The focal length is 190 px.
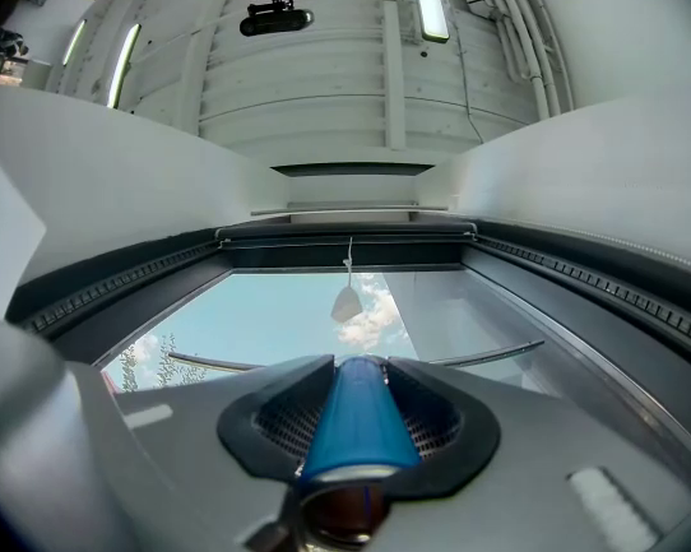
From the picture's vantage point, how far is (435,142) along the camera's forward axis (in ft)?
3.94

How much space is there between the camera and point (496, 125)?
3.556 feet

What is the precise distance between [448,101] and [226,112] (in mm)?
1841

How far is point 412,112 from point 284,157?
3.376 feet

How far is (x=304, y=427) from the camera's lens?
0.266 feet

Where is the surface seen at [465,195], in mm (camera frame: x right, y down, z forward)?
(400, -266, 537)

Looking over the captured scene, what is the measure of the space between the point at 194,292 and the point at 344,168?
114.3 cm

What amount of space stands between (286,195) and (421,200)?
0.77 meters

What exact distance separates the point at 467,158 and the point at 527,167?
0.27 meters

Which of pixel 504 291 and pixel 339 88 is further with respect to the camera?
pixel 339 88

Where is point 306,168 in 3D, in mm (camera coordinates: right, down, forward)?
(-272, -715, 1179)

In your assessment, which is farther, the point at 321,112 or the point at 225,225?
the point at 321,112

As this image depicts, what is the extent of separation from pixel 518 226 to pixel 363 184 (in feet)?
3.01

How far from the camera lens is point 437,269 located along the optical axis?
48.7 centimetres

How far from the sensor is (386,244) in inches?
16.97

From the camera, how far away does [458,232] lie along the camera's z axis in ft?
1.41

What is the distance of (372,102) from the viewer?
112.0 centimetres

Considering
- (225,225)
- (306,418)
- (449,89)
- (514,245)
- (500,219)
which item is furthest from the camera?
(449,89)

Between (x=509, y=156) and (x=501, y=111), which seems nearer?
(x=509, y=156)

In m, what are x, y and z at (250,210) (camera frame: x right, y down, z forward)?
(-0.362, -0.240, 0.670)

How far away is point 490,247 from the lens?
1.158ft

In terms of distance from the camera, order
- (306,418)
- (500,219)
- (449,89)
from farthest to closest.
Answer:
(449,89) > (500,219) > (306,418)

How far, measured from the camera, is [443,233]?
0.43 m
